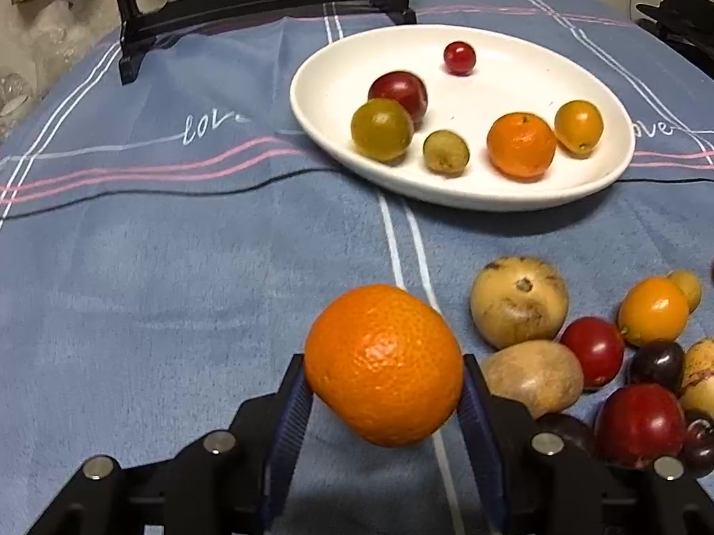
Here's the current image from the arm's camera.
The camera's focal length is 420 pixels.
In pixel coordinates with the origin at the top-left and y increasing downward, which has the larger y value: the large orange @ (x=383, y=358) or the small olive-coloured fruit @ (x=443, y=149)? the large orange
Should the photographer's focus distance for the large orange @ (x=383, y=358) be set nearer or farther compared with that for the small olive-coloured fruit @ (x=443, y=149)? nearer
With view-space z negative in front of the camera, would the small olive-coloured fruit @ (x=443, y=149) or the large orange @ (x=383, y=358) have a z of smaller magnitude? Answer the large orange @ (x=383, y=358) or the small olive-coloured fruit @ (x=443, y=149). the large orange
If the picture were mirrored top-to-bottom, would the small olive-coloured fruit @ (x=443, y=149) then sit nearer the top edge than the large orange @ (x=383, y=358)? no
